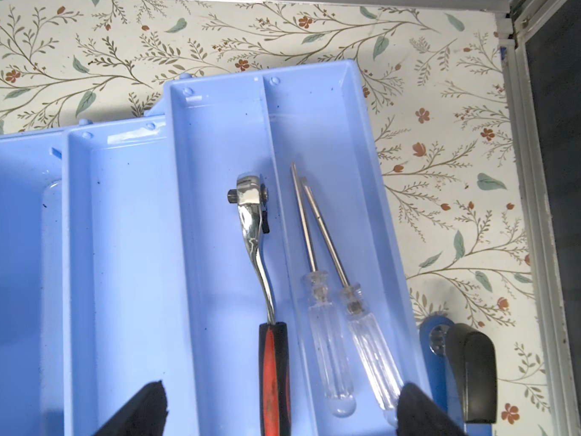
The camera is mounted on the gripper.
Q: Leaving out the nearer of the red-handled ratchet at (272,363) and the tool kit at (127,252) to the camera, is the red-handled ratchet at (272,363) the one left?
A: no
Q: Using screen coordinates where y increases downward, is the dy needed to move a cursor from the red-handled ratchet at (272,363) to the tool kit at (127,252) positive or negative?
A: negative
Q: With a depth crop keeping only points farther than some threshold, which of the tool kit at (127,252) or the red-handled ratchet at (272,363) could be kept while the other is removed?
A: the tool kit
Q: If the tool kit at (127,252) and the red-handled ratchet at (272,363) traded places, would the red-handled ratchet at (272,363) then be on the left or right of the tool kit at (127,252) in the photo?
A: left
Q: On the horizontal interval spanning the centers of the tool kit at (127,252) and the red-handled ratchet at (272,363), which end, left or right, is the tool kit at (127,252) at?
A: left
